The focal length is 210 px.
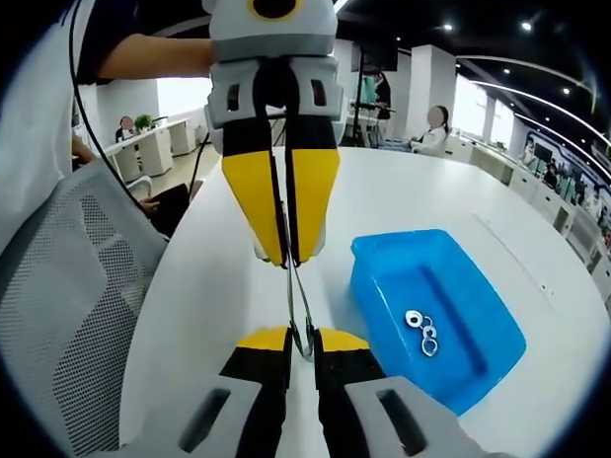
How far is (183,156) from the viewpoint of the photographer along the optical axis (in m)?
3.312

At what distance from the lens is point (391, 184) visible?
1.408 feet

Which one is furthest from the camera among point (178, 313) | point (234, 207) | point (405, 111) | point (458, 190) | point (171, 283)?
point (405, 111)

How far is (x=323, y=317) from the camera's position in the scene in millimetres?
174

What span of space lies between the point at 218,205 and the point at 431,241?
1.044ft

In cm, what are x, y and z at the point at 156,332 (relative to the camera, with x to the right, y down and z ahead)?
(-14.0, 9.6, 14.1)

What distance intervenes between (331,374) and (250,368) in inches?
1.20

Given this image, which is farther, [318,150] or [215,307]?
[215,307]

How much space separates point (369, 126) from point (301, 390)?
2335 millimetres

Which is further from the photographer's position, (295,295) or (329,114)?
(295,295)

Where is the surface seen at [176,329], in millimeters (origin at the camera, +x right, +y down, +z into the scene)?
(-119, 92, 149)

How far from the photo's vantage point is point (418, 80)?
284.4 centimetres

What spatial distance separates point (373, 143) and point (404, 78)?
108.98 inches

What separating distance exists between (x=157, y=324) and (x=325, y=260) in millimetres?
195

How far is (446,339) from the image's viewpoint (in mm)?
143

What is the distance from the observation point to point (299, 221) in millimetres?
82

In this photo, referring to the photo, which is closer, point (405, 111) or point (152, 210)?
point (152, 210)

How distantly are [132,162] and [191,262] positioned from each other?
3.633m

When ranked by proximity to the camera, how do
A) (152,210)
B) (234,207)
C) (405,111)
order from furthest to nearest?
(405,111) > (152,210) > (234,207)

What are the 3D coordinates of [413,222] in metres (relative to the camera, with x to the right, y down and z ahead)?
(0.175, -0.011, 0.307)

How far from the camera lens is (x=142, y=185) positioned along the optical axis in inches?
32.12

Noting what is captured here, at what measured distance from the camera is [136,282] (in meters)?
0.187

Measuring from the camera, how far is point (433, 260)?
20.8 centimetres
